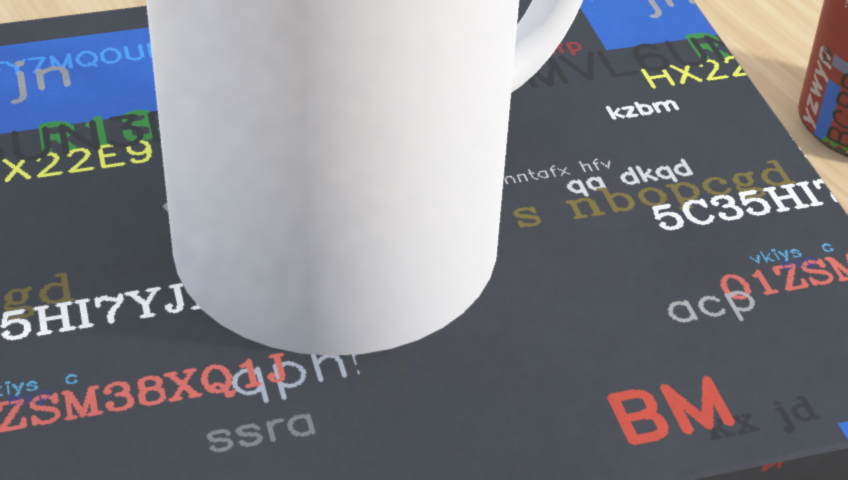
Of the surface at x=161, y=177 and the surface at x=322, y=101, the one nearer the lens is the surface at x=322, y=101.
The estimated distance from the surface at x=322, y=101 to the surface at x=482, y=136 is 3.7 centimetres.
The camera sees the surface at x=482, y=136 at a depth of 28.5 centimetres.
Straight-line distance, the surface at x=607, y=283 to the surface at x=842, y=421: 5.6 centimetres.
